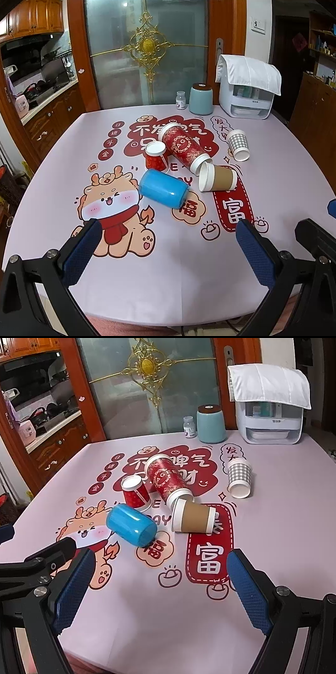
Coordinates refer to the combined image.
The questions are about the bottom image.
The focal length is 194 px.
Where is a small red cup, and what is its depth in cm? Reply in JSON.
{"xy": [134, 490], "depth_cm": 46.3}
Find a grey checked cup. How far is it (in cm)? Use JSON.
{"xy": [239, 477], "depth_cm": 43.9}
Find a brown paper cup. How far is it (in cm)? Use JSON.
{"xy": [193, 519], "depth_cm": 37.9}
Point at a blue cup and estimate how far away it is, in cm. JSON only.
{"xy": [131, 525], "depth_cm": 39.5}
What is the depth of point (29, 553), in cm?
45.4
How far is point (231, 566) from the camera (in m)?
0.110
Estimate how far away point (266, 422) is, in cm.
57.1
